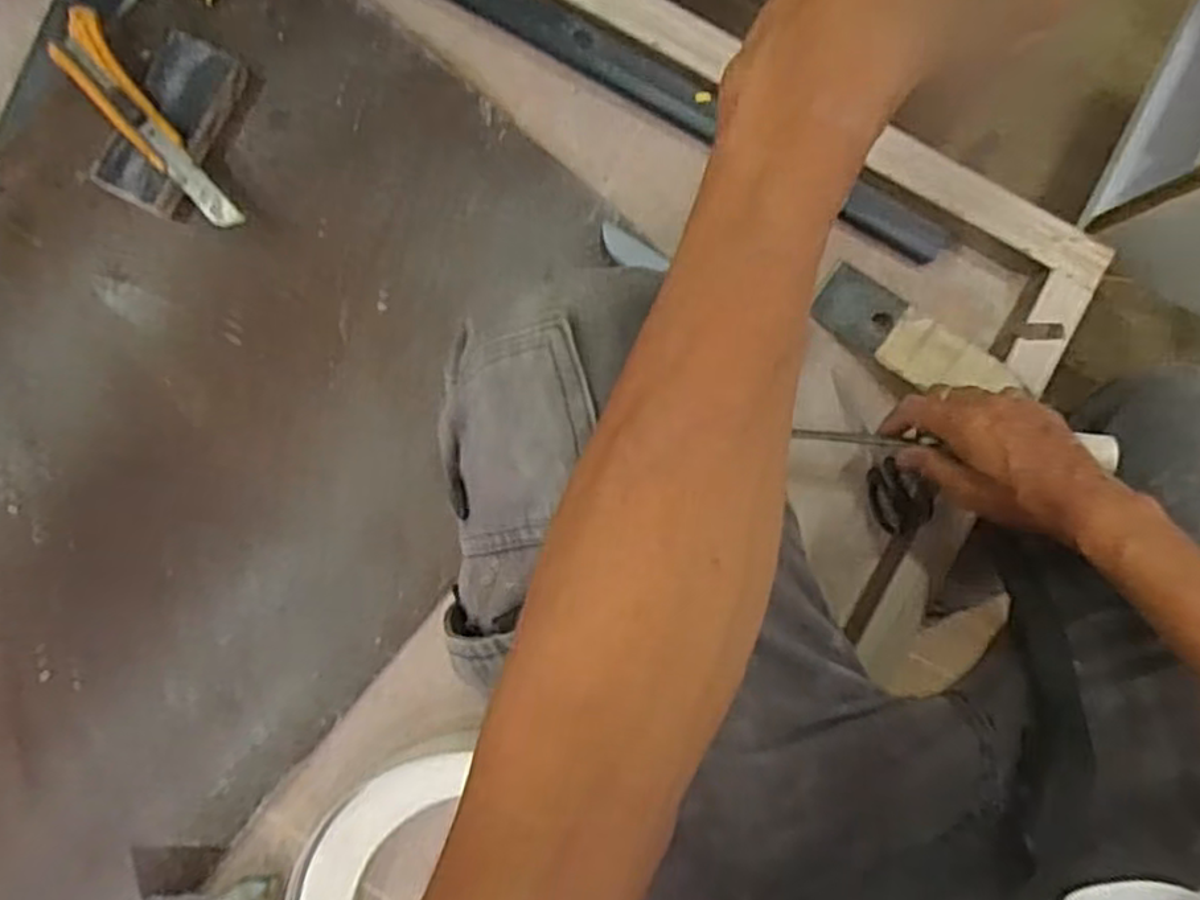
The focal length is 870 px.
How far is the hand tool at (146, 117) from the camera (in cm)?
63.3
